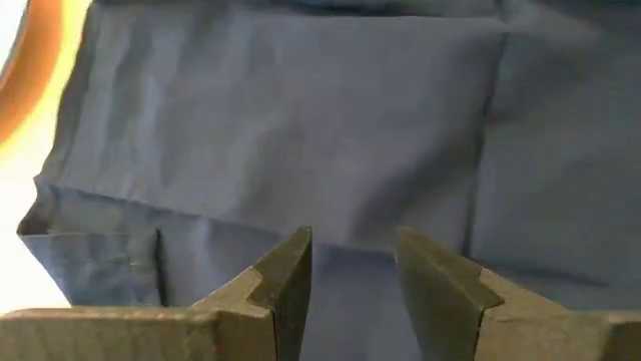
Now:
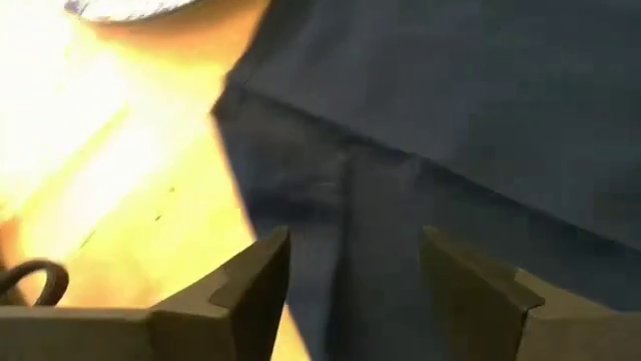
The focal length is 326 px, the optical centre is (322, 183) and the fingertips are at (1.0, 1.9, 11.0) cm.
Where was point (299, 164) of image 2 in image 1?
[109, 252]
